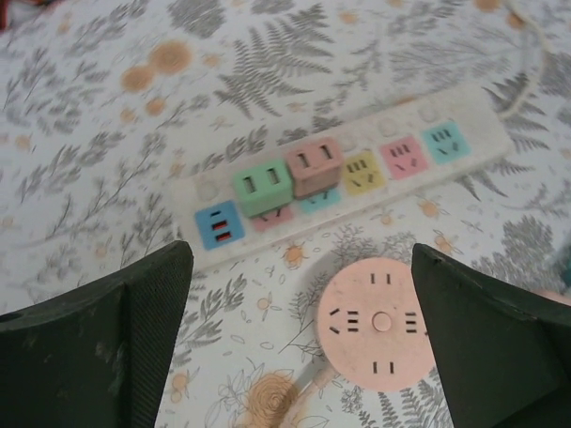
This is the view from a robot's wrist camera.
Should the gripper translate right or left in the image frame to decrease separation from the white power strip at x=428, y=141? right
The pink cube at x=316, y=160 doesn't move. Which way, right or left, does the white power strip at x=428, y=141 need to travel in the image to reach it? left
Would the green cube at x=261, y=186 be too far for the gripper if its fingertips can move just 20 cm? no
